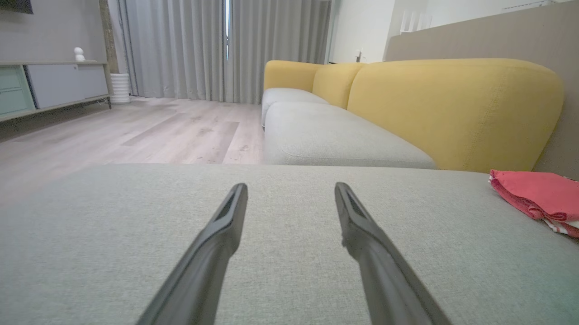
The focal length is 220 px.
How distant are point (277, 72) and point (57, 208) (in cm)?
271.2

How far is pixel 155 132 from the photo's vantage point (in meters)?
1.803

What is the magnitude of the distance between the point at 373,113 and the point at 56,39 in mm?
2993

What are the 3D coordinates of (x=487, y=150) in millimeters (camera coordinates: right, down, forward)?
(611, -64, 656)

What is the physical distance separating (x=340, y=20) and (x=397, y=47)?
60.92 inches

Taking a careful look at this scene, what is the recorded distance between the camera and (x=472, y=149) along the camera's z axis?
67.1cm

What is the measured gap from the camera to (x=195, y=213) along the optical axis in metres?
0.281

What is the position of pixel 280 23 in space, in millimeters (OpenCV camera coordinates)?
(-128, -2191, 3203)

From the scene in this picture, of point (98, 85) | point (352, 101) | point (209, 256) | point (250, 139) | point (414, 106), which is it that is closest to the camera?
point (209, 256)

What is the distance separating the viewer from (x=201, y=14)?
304.9 cm

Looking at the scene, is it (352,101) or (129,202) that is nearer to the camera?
(129,202)

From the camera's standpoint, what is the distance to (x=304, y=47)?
336.8 cm

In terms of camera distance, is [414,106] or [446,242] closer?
[446,242]

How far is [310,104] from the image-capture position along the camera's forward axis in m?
1.395

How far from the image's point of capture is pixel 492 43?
88.0 cm

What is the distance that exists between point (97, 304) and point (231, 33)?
3763 mm

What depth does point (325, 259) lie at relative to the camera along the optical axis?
0.230 metres

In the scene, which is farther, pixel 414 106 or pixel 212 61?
pixel 212 61

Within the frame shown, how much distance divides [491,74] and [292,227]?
0.771 meters

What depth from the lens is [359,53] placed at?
2.162 metres

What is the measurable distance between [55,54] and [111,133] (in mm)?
1249

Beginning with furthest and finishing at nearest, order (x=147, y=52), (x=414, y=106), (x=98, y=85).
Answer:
(x=147, y=52)
(x=98, y=85)
(x=414, y=106)

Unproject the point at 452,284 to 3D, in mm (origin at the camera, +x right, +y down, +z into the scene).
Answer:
(165, 114, 216)
